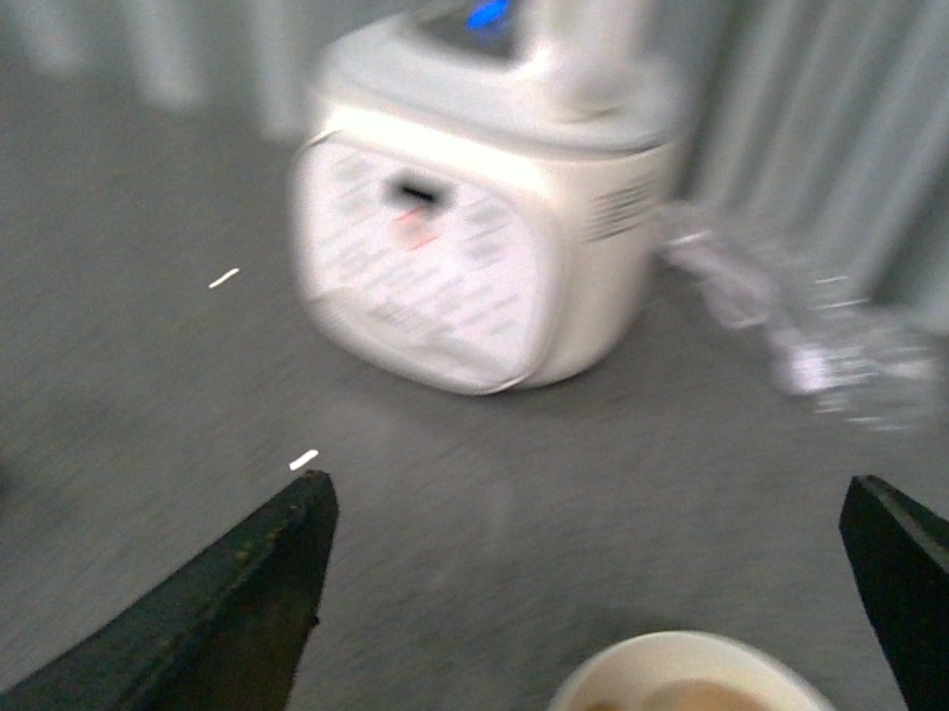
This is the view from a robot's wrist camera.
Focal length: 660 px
**Question:** With respect to the gripper, is the white bowl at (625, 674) located on the left or on the right? Answer in a sentence.
**Answer:** The lateral correction needed for the white bowl is to the right.

**Question:** With 0.04 meters more along my pointing direction, would I still be short of the white bowl? (Y/N)
**Answer:** Y

**Question:** in the cam frame, jaws up or down toward the white bowl
Answer in a sentence.
**Answer:** To point straight at the white bowl, the robot's hand shifts in its camera picture down.

